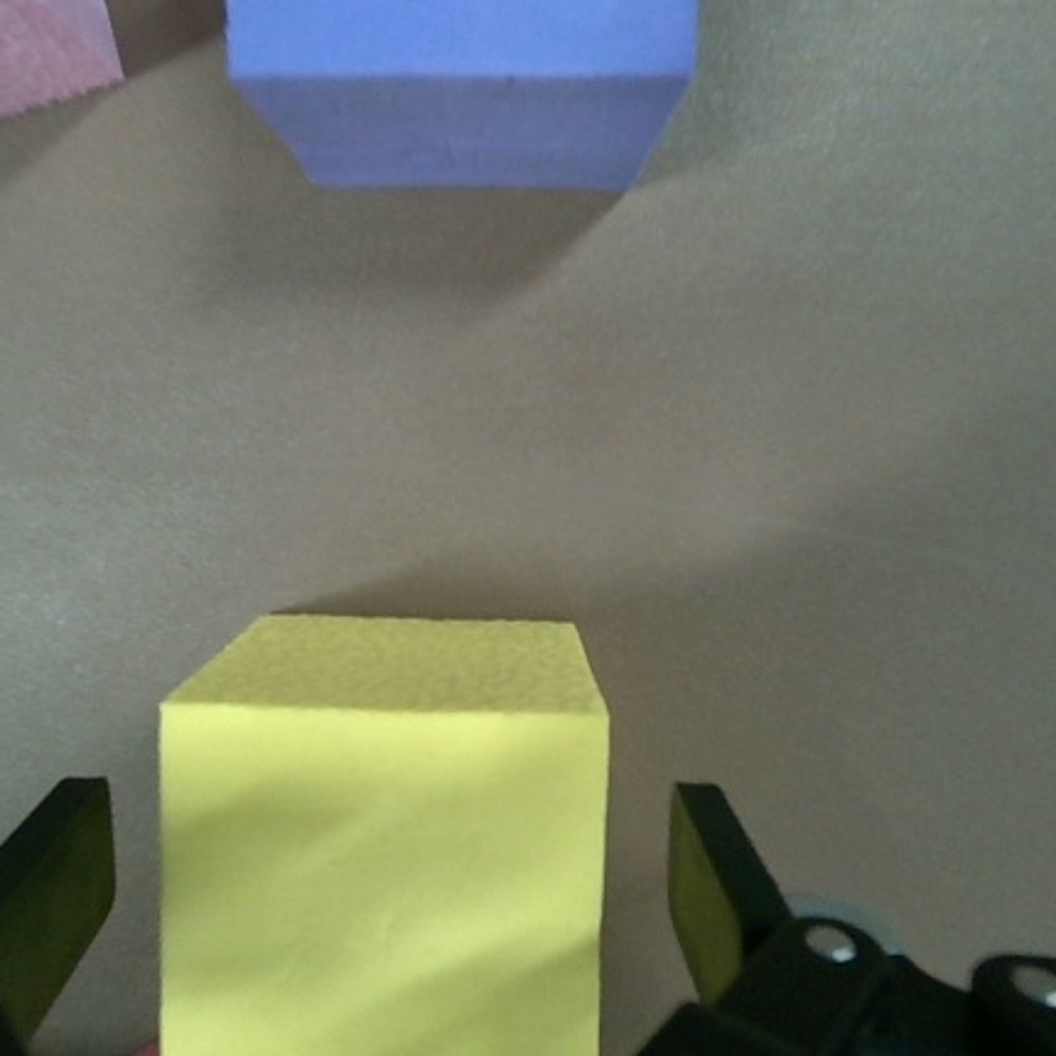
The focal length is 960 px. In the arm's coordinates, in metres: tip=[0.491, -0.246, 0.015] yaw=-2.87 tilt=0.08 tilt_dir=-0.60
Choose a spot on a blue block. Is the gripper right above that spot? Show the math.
Blue block: pixel (438, 30)
Going straight down, the gripper lands at: (390, 837)
Gap right in the image ≈ 0.014 m
Gap up in the image ≈ 0.120 m
Image right, in the arm's axes = (cos(yaw), sin(yaw)) = (cos(-2.87), sin(-2.87)) = (-0.963, -0.268)
Image up, in the arm's axes = (-sin(yaw), cos(yaw)) = (0.268, -0.963)
Move = gap right · image right + gap up · image up = 0.014 · (-0.963, -0.268) + 0.120 · (0.268, -0.963) = (0.019, -0.119) m
Goal = tip + move = (0.491, -0.246) + (0.019, -0.119) = (0.510, -0.365) m
Distance to move = √(0.019² + (-0.119)²) = 0.121 m
Lined up (within 0.02 m)? 0.121 ≥ 0.02, so no
